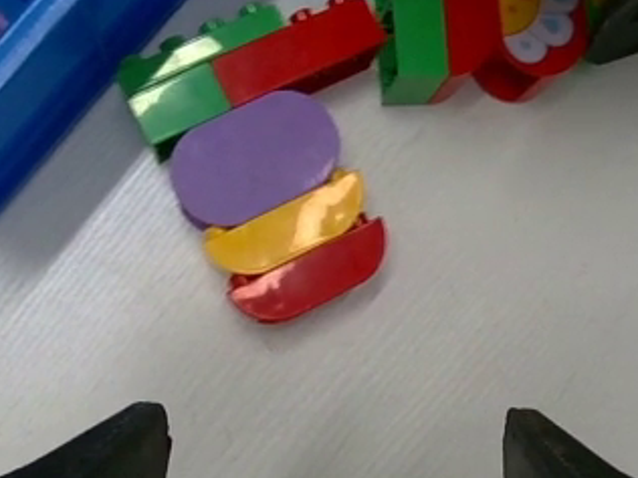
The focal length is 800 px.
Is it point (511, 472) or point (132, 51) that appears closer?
point (511, 472)

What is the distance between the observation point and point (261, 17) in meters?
0.300

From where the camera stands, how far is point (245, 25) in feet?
0.982

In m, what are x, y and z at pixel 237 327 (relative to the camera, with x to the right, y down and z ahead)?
(-0.032, 0.035, 0.315)

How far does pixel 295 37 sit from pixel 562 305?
0.506 feet

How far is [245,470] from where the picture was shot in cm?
30.8

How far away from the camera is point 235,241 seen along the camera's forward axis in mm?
289

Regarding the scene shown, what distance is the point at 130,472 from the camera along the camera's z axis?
12.7 cm

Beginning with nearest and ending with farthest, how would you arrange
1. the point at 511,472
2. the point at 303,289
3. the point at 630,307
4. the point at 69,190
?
the point at 511,472 → the point at 303,289 → the point at 69,190 → the point at 630,307

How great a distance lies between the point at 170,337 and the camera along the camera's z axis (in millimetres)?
312

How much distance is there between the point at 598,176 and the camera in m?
0.342

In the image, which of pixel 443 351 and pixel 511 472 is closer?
pixel 511 472

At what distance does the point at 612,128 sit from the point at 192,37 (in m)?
0.181

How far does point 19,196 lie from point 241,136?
0.297 ft

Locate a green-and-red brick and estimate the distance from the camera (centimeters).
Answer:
(255, 63), 29.8 centimeters

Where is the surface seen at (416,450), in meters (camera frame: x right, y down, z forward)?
(0.040, 0.087, 0.318)

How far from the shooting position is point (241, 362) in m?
0.314

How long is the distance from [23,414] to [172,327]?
65 mm
